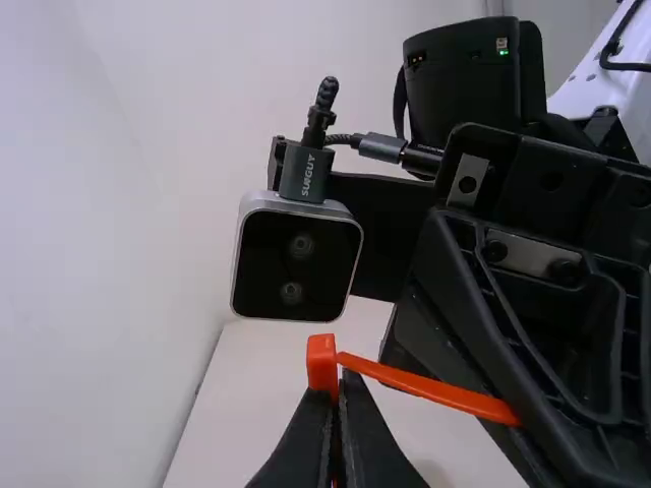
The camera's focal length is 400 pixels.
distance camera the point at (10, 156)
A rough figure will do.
I'd estimate 51 centimetres.
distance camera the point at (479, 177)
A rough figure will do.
I'd estimate 13 centimetres.
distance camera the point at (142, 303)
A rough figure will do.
I'd estimate 71 centimetres.
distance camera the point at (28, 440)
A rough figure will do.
I'd estimate 42 centimetres.
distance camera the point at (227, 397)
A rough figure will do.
I'd estimate 73 centimetres.
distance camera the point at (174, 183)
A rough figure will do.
I'd estimate 89 centimetres.
